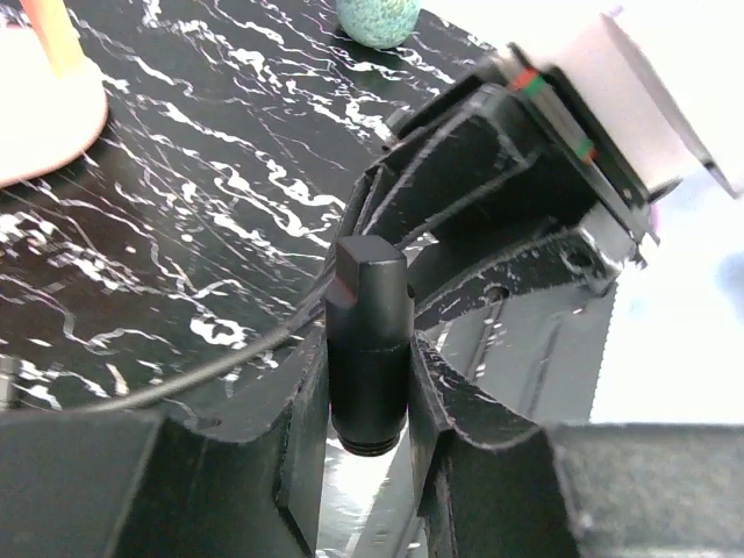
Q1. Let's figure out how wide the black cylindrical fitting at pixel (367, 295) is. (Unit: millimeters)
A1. roughly 23 mm

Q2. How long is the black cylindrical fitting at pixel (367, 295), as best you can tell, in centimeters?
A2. It measures roughly 6.6 cm.

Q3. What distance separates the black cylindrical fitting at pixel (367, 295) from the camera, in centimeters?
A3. The camera is 11.5 cm from the black cylindrical fitting at pixel (367, 295).

